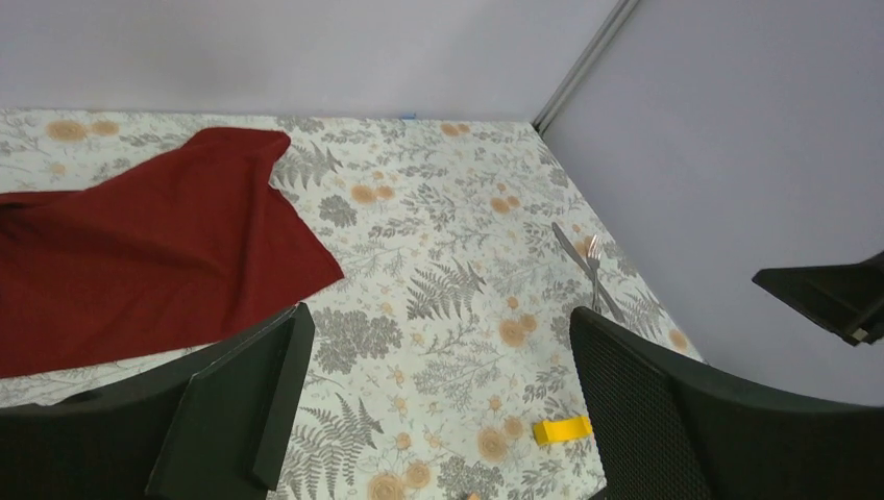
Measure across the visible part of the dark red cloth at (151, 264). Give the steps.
Real span ≈ 20.8 cm
Endpoints: (123, 174), (178, 347)
Apparent span = sqrt((178 - 123)^2 + (347 - 174)^2) = 182 px
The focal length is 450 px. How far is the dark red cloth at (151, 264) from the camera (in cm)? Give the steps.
Depth = focal length * real span / apparent span = 450 * 20.8 / 182 = 51.4 cm
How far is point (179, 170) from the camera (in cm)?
55.8
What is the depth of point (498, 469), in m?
0.542
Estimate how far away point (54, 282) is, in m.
0.448
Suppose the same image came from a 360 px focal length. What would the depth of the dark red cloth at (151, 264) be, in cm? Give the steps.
Depth = focal length * real span / apparent span = 360 * 20.8 / 182 = 41.1 cm
